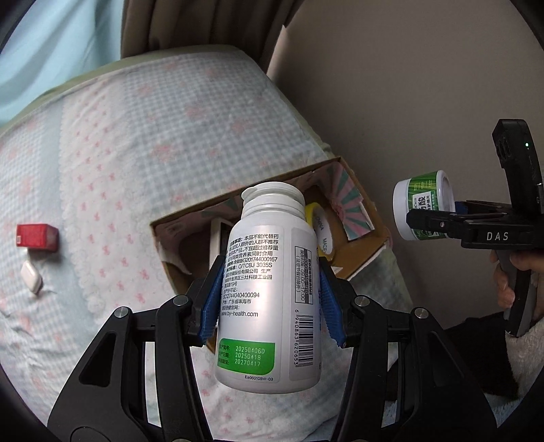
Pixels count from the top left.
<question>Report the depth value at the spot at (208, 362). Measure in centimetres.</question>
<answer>roughly 24.5cm</answer>
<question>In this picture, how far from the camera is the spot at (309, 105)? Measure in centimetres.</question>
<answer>roughly 68.1cm</answer>
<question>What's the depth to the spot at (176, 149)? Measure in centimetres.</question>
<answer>roughly 35.3cm</answer>
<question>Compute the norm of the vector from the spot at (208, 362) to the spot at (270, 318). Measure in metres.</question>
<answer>roughly 0.275m</answer>
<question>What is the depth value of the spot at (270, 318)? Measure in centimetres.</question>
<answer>roughly 7.4cm</answer>
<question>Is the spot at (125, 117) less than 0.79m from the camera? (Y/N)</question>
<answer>Y</answer>
